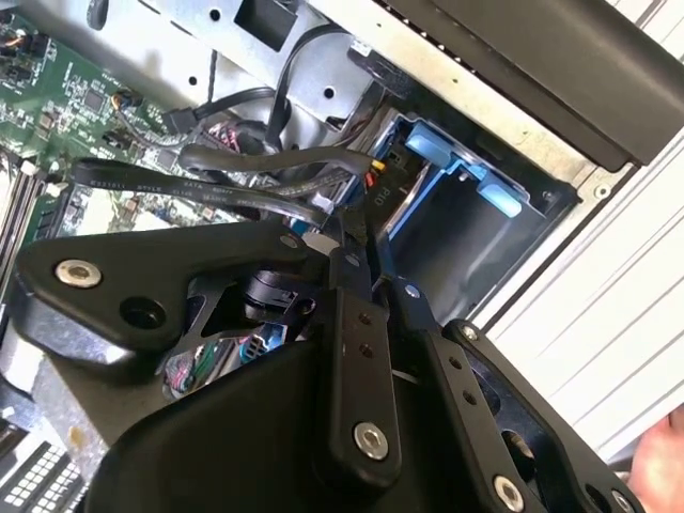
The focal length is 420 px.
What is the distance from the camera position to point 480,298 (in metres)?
0.173

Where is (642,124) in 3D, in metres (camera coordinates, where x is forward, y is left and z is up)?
(0.128, -0.092, 0.040)

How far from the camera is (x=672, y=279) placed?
322mm

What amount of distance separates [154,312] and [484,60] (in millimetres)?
114

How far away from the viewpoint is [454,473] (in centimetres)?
6.8

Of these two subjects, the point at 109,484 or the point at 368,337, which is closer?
the point at 109,484

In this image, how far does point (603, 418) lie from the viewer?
14.99 inches

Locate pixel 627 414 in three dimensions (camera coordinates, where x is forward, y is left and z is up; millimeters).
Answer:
(377, -259, -143)

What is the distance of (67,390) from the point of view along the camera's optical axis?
6.1cm

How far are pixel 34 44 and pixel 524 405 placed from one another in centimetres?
33.9

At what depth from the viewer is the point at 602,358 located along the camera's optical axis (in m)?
0.355

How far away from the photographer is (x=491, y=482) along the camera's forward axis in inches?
2.53

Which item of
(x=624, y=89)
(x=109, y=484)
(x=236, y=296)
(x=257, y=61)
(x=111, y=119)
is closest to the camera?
(x=109, y=484)

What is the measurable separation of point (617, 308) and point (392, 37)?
0.313m

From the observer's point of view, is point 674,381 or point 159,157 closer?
point 159,157

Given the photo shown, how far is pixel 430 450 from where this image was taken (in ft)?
0.246

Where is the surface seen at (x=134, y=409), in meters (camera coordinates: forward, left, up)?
(0.064, 0.031, -0.024)

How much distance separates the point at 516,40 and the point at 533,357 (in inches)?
11.91

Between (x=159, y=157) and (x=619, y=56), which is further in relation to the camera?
(x=159, y=157)

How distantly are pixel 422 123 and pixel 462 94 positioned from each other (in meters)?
0.022

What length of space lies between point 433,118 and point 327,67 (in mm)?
70

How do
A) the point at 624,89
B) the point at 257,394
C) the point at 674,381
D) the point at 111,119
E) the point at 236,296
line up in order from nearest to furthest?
the point at 257,394 → the point at 236,296 → the point at 624,89 → the point at 111,119 → the point at 674,381

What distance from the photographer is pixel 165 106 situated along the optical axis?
29.0 cm
